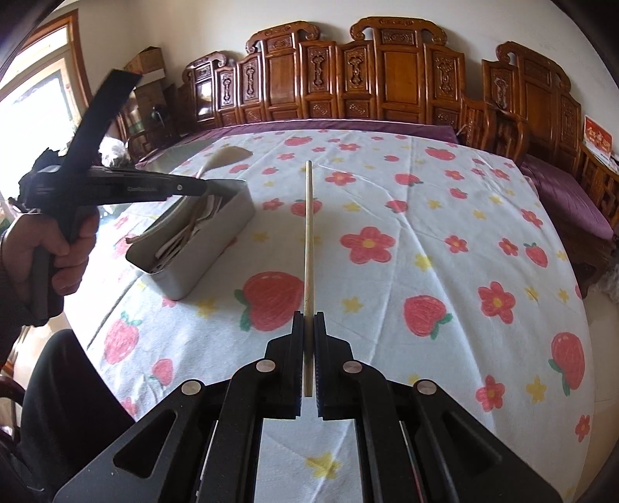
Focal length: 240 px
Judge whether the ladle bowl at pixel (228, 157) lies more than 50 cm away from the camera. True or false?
False.
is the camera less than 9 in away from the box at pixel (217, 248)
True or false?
False.
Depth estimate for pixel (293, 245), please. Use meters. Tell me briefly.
From the viewpoint of this photo, pixel (293, 245) is 0.316 m away.
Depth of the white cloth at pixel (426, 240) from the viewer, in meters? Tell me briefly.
The camera sees the white cloth at pixel (426, 240) at a depth of 0.290 m.
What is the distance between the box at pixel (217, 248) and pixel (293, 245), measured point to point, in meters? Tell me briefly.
The box at pixel (217, 248) and pixel (293, 245) sit about 0.107 m from each other.
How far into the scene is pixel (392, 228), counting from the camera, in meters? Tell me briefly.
Looking through the camera, pixel (392, 228) is about 0.313 m away.
